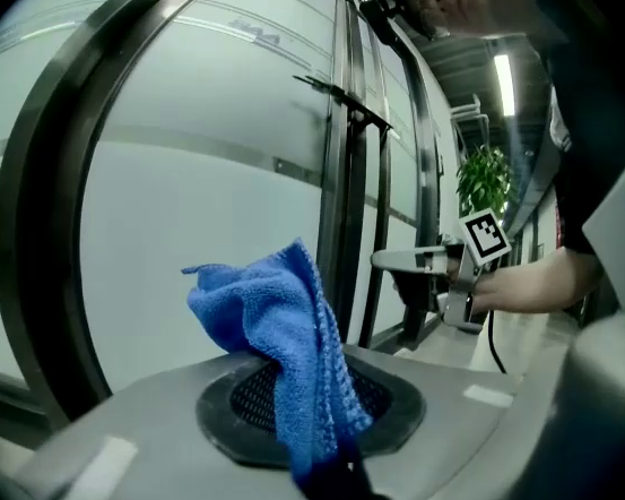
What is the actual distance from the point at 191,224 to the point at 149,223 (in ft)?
0.296

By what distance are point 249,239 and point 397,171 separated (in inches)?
32.64

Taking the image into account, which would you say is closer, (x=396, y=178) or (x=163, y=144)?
(x=163, y=144)

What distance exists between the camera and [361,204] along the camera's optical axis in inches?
24.45

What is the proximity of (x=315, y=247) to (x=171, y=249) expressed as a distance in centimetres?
37.9

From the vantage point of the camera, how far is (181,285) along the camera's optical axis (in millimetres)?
309

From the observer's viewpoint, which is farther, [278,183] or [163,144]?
[278,183]

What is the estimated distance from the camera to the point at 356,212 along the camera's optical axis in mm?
612

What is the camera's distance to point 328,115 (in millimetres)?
535

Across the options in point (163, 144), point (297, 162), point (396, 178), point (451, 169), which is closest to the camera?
point (163, 144)

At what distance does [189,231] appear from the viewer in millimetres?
319

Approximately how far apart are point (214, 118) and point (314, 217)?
383 mm

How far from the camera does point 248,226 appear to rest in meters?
0.397

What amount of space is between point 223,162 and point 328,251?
362 mm

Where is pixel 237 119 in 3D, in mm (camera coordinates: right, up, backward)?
(-188, 341, -362)

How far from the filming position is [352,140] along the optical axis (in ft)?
1.963

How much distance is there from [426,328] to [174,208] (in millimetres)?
1622

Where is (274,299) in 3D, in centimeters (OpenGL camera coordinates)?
(-2.2, -2.8, -9.4)

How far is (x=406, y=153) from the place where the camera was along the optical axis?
2.903ft

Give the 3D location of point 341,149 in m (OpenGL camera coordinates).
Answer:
(0.089, 0.303, -0.477)

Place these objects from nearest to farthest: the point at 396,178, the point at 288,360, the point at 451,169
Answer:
the point at 288,360, the point at 396,178, the point at 451,169

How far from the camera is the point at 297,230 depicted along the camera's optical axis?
1.573 feet

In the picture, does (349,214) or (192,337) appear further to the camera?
(349,214)
